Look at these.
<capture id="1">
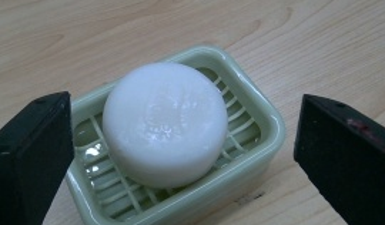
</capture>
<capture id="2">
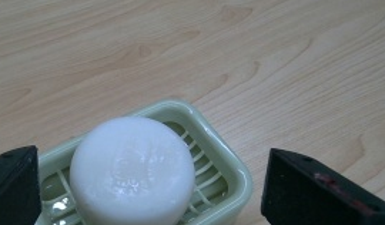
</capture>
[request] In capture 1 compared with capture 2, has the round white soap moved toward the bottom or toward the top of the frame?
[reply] toward the top
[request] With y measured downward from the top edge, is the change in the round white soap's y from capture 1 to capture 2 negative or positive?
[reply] positive
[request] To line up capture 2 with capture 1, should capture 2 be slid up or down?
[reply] up
